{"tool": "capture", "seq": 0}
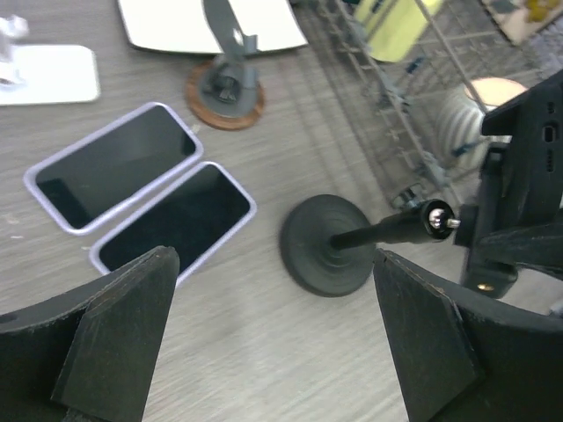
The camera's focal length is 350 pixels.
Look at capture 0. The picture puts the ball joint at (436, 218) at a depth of 223 millimeters.
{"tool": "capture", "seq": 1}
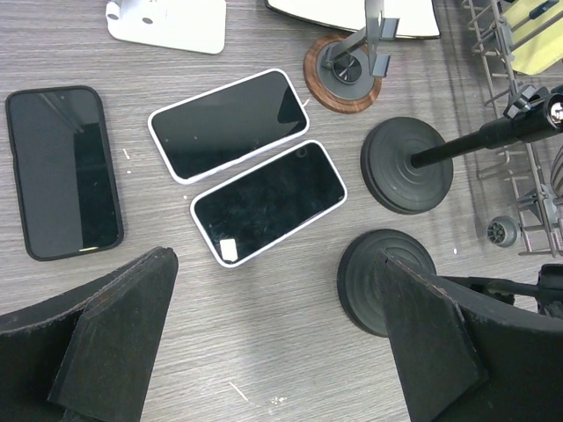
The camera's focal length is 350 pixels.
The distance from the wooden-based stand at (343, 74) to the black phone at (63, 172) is 292 millimeters.
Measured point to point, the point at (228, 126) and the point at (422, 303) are 276 millimeters apart.
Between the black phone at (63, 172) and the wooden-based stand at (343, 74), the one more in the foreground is the black phone.
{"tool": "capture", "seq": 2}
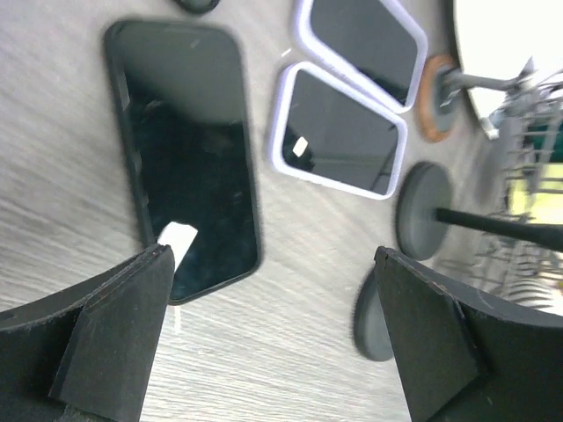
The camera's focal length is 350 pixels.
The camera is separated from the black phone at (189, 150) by 196 millimeters.
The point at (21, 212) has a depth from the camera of 152 millimeters.
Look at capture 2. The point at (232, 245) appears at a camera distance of 224 millimeters.
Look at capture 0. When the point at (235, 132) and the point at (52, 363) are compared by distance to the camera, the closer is the point at (52, 363).
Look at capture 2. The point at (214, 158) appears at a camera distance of 208 millimeters.
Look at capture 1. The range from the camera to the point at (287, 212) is 341 millimeters.
